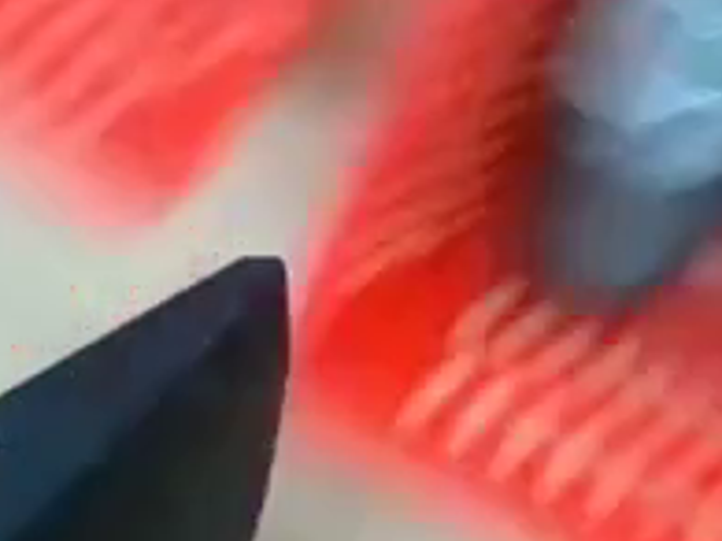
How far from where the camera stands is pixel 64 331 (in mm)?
239

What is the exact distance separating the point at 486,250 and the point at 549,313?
1.4 centimetres

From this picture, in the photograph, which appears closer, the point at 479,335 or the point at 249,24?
the point at 479,335

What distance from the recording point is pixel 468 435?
16.5cm

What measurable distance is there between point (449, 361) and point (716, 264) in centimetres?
5.0

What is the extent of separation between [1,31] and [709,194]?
102 millimetres

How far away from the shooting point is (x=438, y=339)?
0.563ft

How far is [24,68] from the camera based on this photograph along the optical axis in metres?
0.167

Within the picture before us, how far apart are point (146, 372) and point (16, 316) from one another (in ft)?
0.534

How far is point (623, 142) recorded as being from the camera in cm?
16.4

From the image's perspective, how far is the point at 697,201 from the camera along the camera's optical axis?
169 millimetres

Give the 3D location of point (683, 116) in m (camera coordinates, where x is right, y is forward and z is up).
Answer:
(0.044, 0.160, 0.021)

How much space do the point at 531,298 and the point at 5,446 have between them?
11.7 centimetres

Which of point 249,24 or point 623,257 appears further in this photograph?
point 249,24

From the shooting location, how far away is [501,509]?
0.162 m

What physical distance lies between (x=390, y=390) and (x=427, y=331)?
0.45 inches

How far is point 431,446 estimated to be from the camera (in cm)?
16.2

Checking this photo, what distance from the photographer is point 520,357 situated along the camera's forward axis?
6.97 inches

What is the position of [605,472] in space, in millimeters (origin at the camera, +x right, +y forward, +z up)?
(34, 168, -28)

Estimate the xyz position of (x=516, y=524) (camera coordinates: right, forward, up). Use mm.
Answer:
(21, 163, -33)
